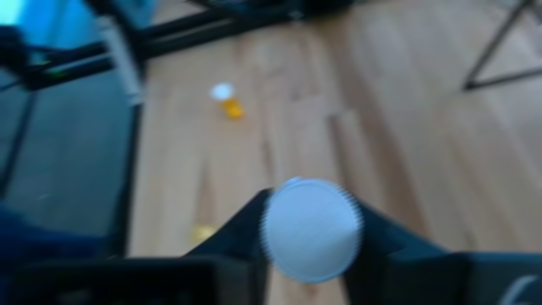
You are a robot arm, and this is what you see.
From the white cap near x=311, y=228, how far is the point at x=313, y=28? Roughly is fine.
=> 50 centimetres.
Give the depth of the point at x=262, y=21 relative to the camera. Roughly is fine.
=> 52 centimetres.
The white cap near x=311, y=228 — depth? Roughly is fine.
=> 7 centimetres.
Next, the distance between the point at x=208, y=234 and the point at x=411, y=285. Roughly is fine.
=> 36 centimetres.
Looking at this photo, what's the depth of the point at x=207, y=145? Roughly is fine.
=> 44 centimetres.
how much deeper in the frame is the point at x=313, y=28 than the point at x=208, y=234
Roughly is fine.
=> 13 centimetres.
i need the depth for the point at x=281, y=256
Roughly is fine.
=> 7 centimetres.
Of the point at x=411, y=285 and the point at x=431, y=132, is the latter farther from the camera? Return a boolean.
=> True
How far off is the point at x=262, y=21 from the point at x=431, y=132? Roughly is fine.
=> 36 centimetres.
